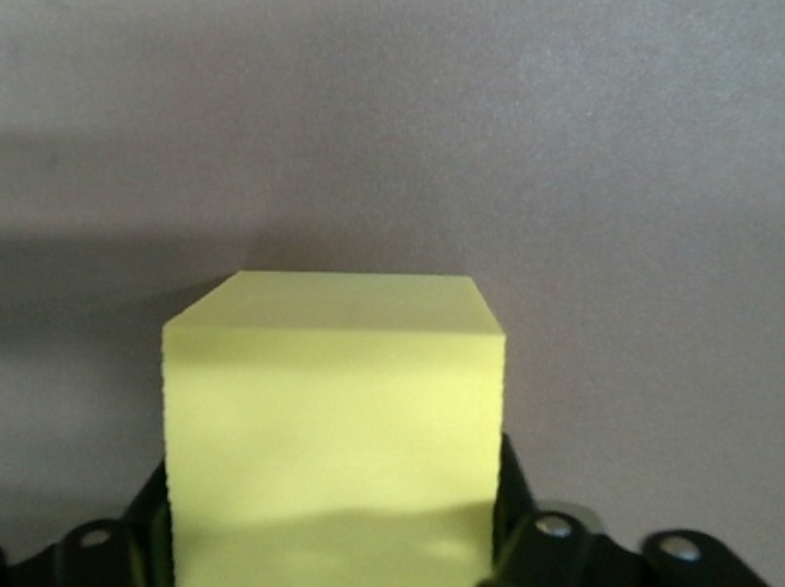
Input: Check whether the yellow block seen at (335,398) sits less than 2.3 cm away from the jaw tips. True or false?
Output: False
